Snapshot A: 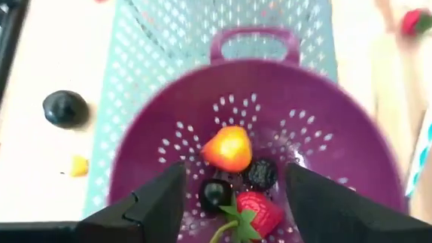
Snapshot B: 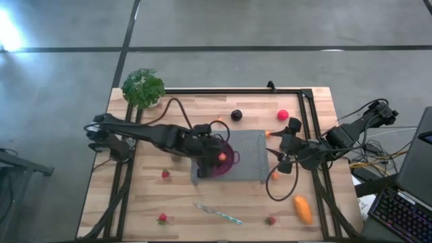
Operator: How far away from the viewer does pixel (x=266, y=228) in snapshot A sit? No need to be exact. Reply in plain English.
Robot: It's about 15 cm away.
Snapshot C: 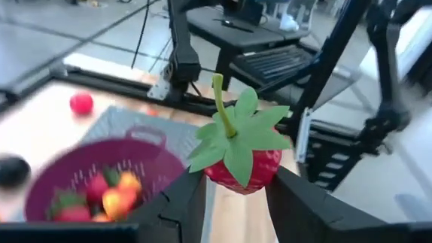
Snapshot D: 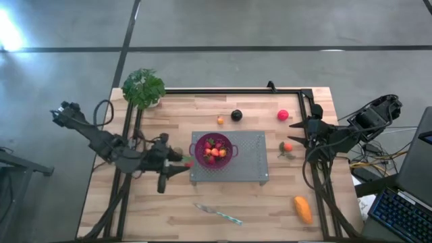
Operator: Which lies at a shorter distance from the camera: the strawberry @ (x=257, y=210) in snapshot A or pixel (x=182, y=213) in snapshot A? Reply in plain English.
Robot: Pixel (x=182, y=213) in snapshot A is the nearer one.
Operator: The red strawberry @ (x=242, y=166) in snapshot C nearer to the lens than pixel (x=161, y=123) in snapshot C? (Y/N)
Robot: Y
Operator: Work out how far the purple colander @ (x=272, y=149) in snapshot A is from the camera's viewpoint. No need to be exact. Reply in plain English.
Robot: It's 17 cm away.
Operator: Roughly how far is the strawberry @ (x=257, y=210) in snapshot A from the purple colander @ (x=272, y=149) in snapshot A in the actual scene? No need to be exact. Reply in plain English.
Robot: Around 4 cm, point to point.
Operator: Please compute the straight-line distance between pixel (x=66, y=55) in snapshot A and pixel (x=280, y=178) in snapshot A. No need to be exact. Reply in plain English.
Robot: ~42 cm
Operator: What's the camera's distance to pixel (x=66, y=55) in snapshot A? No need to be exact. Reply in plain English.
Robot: Looks like 42 cm.
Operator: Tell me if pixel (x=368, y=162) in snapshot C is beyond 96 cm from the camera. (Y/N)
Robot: Y
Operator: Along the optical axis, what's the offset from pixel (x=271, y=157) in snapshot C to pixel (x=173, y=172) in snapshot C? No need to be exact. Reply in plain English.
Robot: Around 20 cm, I think.
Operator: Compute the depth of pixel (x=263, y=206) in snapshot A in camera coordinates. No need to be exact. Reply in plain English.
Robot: Roughly 15 cm from the viewpoint.
